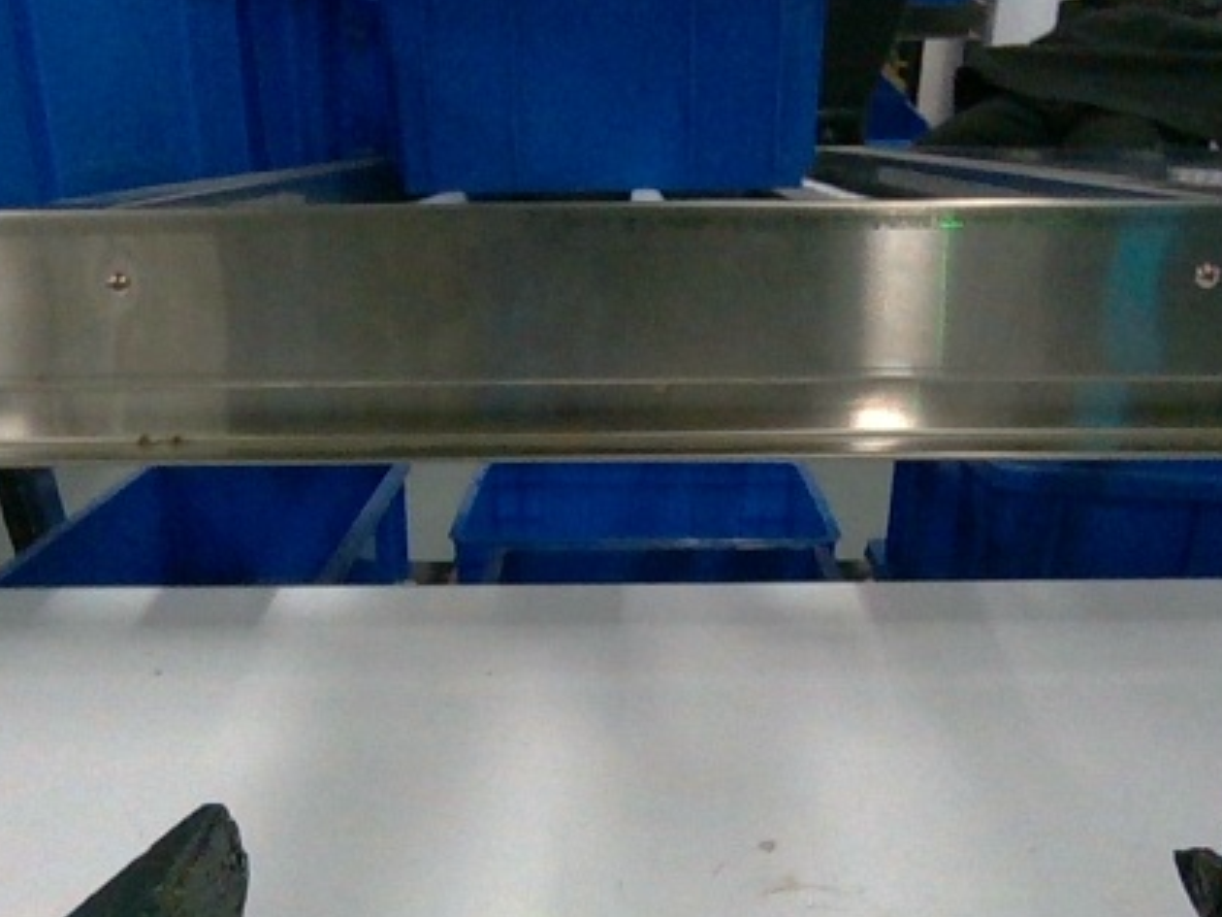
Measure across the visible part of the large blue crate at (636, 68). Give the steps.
Actual size ≈ 31.7 cm
Endpoints: (393, 73), (817, 66)
Size in pixels = √((817 - 393)² + (73 - 66)²) = 424 px
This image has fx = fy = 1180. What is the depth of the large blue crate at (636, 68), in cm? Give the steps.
Distance = focal length × actual size / size in pixels = 1180 × 31.7 / 424 = 88.2 cm
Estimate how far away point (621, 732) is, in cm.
45.2
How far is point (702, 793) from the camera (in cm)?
42.1
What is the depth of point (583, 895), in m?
0.38
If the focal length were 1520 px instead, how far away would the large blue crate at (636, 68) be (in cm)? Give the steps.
Distance = focal length × actual size / size in pixels = 1520 × 31.7 / 424 = 113.6 cm
